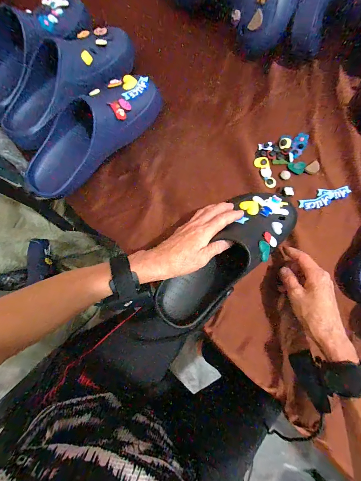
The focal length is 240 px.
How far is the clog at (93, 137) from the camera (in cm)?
43.2
